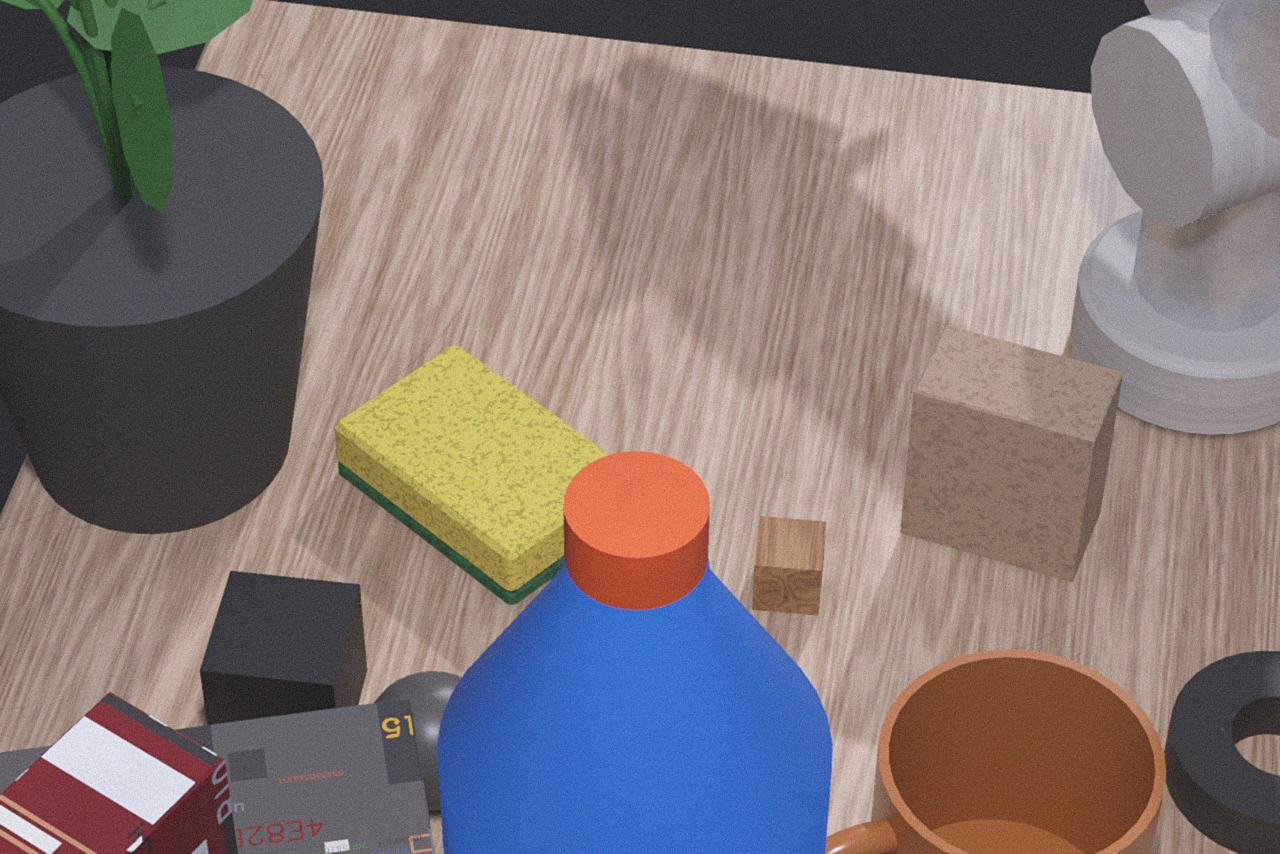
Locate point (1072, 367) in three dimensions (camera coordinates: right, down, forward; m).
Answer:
(0.140, -0.019, 1.016)

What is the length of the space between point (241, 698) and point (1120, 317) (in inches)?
13.17

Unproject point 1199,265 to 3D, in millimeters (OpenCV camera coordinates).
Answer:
(189, -55, 1057)

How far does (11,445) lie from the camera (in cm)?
239.2

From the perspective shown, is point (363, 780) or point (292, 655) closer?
point (363, 780)

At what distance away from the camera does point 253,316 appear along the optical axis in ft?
3.234

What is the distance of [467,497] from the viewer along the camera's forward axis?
1033mm

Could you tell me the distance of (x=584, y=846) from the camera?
0.661 metres

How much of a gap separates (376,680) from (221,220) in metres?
0.156

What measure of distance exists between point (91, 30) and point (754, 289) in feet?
0.956

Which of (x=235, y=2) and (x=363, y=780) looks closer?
(x=363, y=780)

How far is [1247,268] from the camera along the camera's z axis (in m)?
1.057

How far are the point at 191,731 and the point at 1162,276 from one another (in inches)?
15.07

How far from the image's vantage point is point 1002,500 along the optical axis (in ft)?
3.369

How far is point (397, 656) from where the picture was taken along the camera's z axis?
101.8 cm

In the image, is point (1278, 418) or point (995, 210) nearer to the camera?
point (1278, 418)

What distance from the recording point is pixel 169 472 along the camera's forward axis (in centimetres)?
102.7
